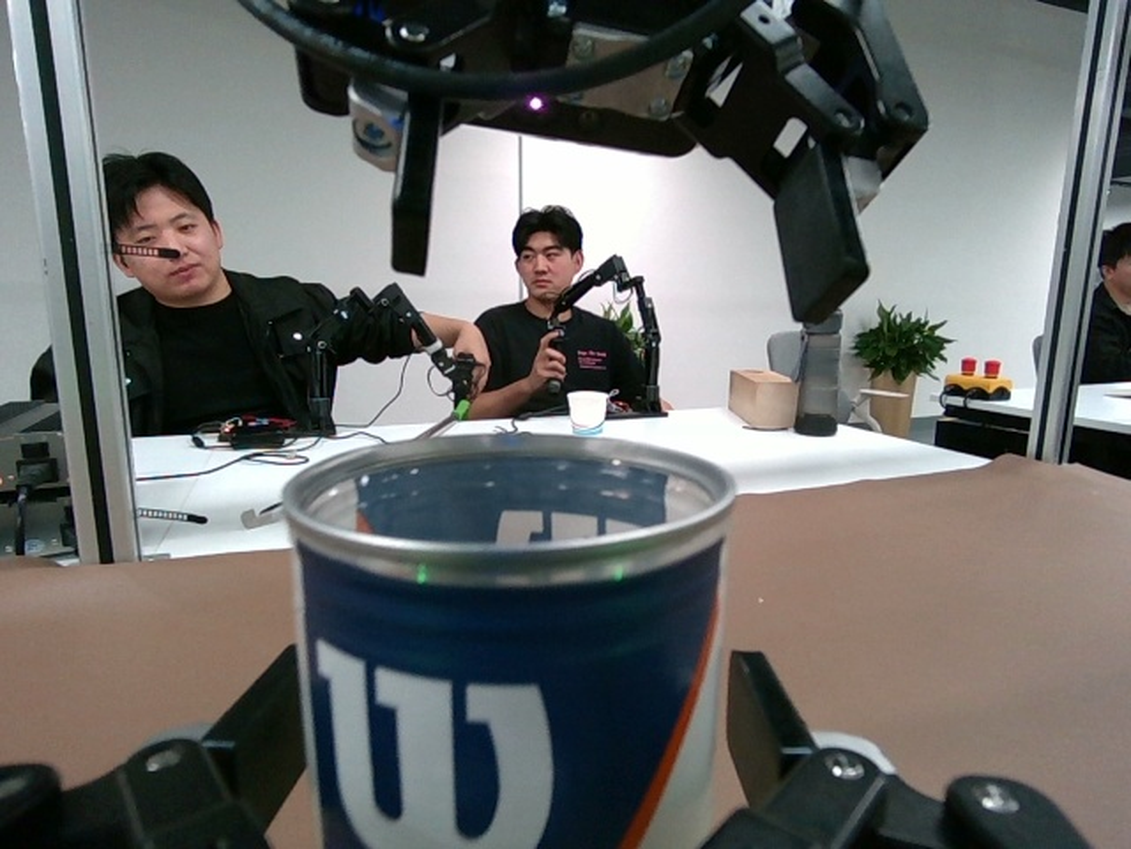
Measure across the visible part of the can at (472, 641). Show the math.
Real size ~ 6.3 cm
Endpoints: (299, 641), (720, 641)
Size in pixels = 720 - 299 = 421 px
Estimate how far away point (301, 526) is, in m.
0.09
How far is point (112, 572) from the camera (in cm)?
54.5
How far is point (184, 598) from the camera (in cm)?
51.9
